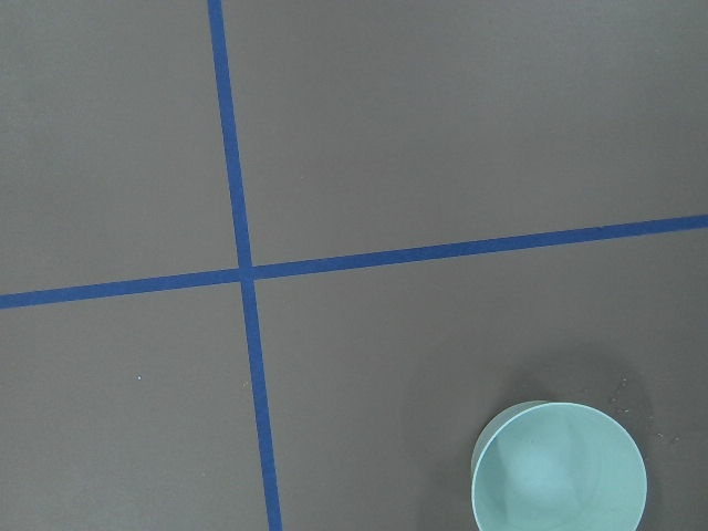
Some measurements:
What's the distance between the spot at (249, 337) and the spot at (489, 139) in centimeters? Roughly is fine. Tell me briefly. -> As the crow flies, the spot at (249, 337) to the spot at (489, 139) is 24 centimetres.
What's the distance between the spot at (25, 166) and the spot at (344, 113) in centimeters? Roughly is fine. Tell me briefly. -> As the crow flies, the spot at (25, 166) to the spot at (344, 113) is 24 centimetres.
What's the distance between the spot at (259, 82) and the spot at (659, 151) in centimeters? Roughly is fine. Tell me briefly. -> As the crow flies, the spot at (259, 82) to the spot at (659, 151) is 31 centimetres.
How far is the spot at (344, 113) from me, looking through this camera in centimeters? Roughly is fine. Tell me briefly. -> From where the picture was taken, the spot at (344, 113) is about 39 centimetres away.
